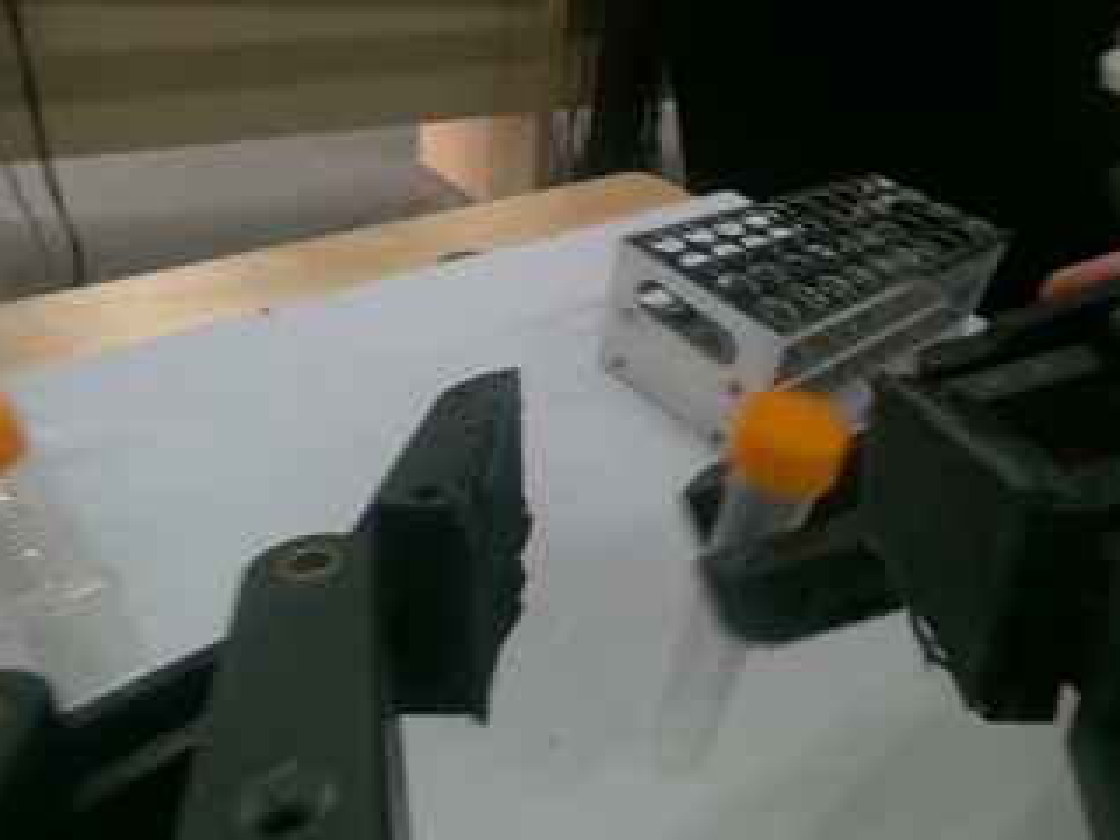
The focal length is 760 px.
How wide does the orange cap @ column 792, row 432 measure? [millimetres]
21 millimetres
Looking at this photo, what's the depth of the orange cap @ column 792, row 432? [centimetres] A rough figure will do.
15 centimetres
